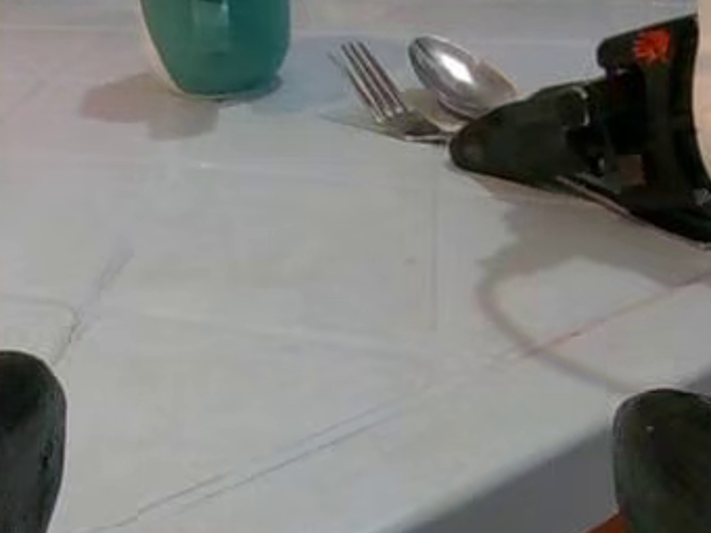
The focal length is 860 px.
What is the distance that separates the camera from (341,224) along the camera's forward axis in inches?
12.42

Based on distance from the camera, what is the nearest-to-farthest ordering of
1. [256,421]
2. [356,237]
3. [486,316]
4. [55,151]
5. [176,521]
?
[176,521], [256,421], [486,316], [356,237], [55,151]

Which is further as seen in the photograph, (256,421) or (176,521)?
(256,421)

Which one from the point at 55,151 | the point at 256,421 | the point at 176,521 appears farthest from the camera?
the point at 55,151

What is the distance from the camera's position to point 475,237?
305mm

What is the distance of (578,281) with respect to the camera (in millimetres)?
278

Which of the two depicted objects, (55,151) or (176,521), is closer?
(176,521)

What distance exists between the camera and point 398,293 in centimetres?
27.4

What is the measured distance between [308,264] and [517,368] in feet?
0.279

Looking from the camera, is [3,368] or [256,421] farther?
[256,421]

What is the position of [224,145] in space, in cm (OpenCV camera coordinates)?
(-5.9, -5.4, 38.6)

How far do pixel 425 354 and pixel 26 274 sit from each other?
0.142m

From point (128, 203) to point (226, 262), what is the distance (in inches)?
2.63

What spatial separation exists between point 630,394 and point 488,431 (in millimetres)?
42

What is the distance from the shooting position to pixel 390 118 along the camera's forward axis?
1.314 feet

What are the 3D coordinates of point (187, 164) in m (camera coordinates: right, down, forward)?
(-0.073, -0.044, 0.370)

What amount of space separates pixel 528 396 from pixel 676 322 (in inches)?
2.29

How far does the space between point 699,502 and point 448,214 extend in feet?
0.795

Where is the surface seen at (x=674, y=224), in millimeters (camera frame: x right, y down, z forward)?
(108, -13, 302)

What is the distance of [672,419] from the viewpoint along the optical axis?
94 mm

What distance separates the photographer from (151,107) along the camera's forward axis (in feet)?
1.421

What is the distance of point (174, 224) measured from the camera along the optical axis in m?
0.318

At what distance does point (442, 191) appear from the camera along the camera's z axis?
33.9cm
